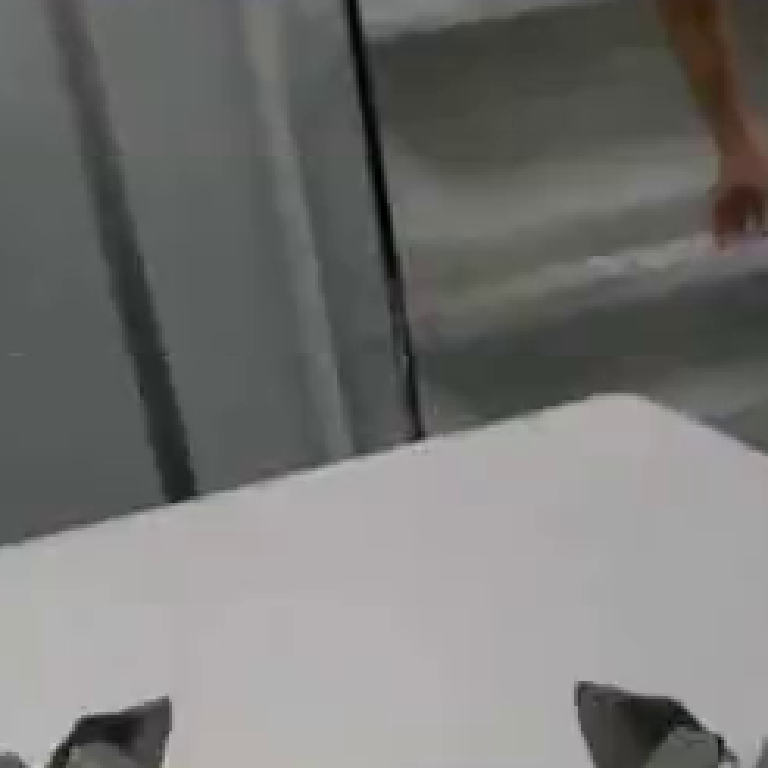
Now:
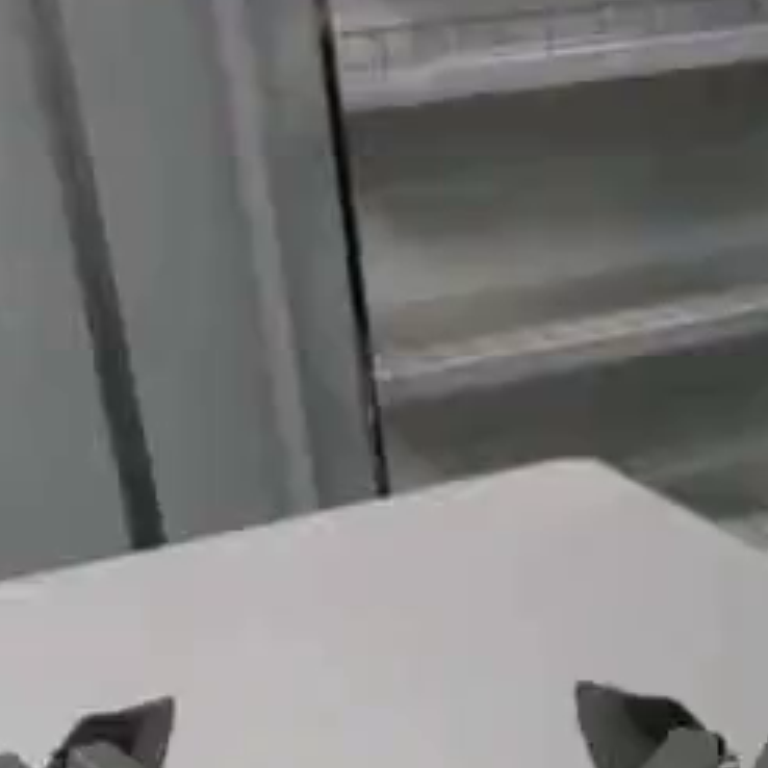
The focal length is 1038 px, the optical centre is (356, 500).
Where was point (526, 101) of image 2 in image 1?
[556, 22]
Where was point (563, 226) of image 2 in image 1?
[598, 153]
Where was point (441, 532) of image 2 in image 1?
[477, 477]
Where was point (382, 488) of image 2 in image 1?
[417, 432]
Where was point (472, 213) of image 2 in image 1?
[503, 144]
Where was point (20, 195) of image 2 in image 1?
[36, 143]
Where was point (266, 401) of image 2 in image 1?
[296, 347]
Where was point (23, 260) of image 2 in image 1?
[43, 211]
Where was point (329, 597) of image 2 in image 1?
[360, 550]
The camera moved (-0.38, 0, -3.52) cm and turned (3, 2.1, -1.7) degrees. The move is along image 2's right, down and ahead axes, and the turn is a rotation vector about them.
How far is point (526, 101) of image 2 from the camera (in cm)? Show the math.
In image 1: (556, 22)
Lens distortion: small
With the camera's turn undone = (556, 22) rotated by (-3, -2.1, 1.7) degrees = (526, 95)
Disparity in y = 95 - 101 = -6 px, too small to triangulate
Depth by eye ≈ 168.6 cm
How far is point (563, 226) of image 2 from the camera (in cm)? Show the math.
In image 1: (598, 153)
Lens distortion: small
With the camera's turn undone = (598, 153) rotated by (-3, -2.1, 1.7) degrees = (564, 221)
Disparity in y = 221 - 226 = -5 px, too small to triangulate
Depth by eye ≈ 175.8 cm
